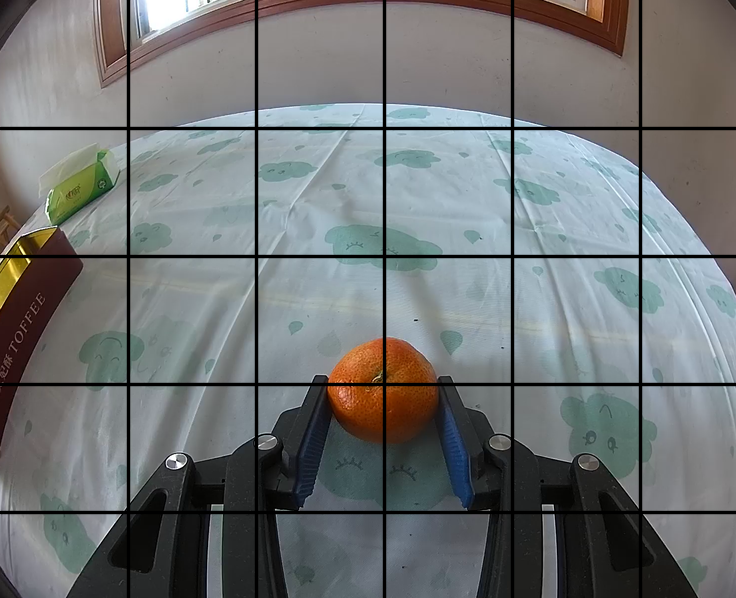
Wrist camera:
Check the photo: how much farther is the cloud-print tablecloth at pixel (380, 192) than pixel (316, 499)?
5.4 inches
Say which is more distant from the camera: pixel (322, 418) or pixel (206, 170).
pixel (206, 170)
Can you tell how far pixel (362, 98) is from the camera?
24.0 inches
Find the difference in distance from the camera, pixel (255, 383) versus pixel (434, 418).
0.8 inches
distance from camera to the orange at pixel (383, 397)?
3.7 inches
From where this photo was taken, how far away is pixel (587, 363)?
5.1 inches
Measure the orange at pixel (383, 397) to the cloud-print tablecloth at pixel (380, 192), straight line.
7.2 inches
